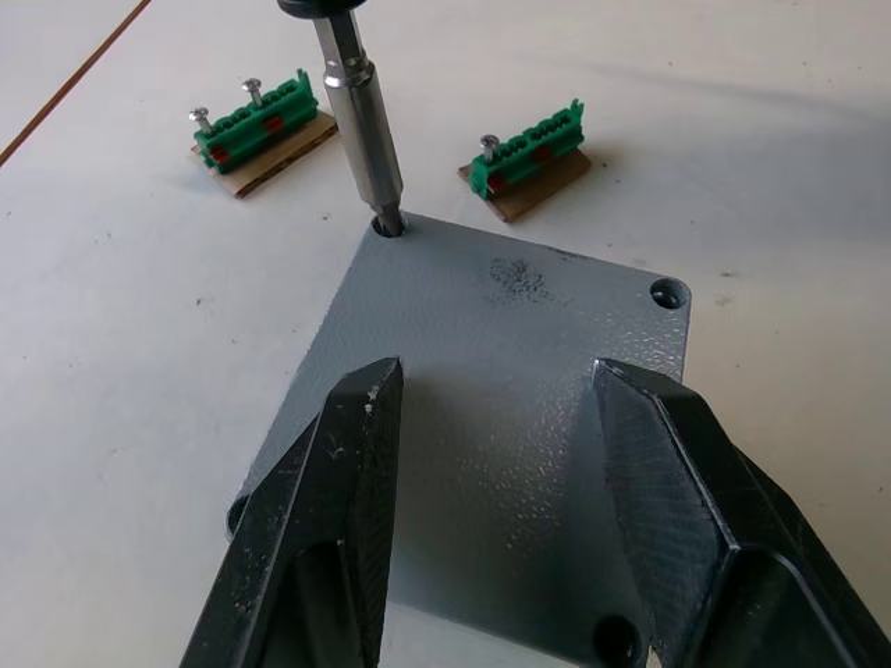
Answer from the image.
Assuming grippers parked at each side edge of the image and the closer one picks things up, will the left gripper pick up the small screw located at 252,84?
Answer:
yes
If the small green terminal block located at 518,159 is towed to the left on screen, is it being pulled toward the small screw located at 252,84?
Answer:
yes
